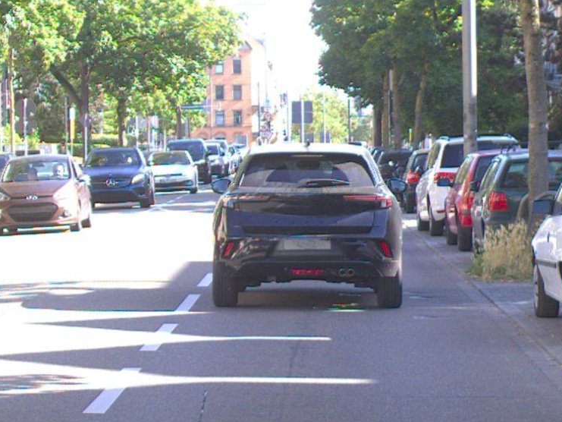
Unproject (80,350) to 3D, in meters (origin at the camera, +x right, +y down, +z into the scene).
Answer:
(-1.45, 1.00, 18.88)

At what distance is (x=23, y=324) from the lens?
21.4 meters

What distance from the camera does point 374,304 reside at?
2460cm

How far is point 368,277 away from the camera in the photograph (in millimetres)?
23429

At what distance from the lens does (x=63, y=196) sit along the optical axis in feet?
159

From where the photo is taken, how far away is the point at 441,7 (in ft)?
214

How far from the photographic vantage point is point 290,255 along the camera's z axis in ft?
76.1

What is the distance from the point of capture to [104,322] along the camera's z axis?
21.7 metres

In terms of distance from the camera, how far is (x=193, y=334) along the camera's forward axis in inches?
812

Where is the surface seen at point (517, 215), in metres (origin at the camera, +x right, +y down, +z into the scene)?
(2.89, 0.06, 31.71)

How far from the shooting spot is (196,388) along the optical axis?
52.6 ft

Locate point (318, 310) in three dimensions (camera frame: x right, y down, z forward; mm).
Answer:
(338, 894, 23405)
